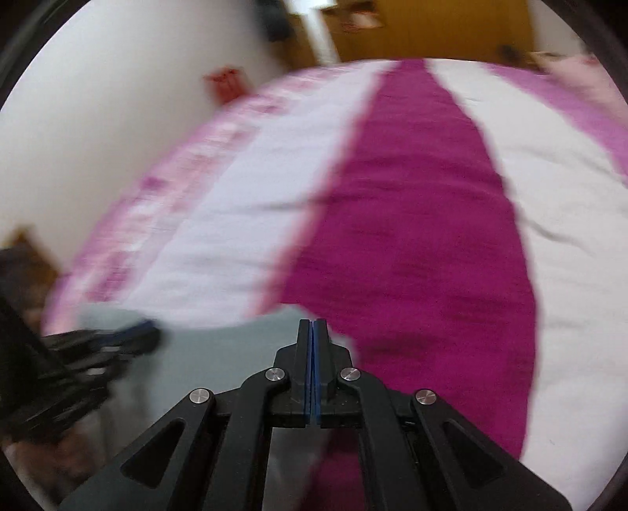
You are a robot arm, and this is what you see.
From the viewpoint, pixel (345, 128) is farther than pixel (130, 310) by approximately 111 mm.
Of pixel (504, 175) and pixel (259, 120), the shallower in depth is pixel (504, 175).
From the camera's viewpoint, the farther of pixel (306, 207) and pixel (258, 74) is pixel (258, 74).
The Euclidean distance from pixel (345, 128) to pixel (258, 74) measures 2828 mm.
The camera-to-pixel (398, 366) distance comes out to 113 mm.
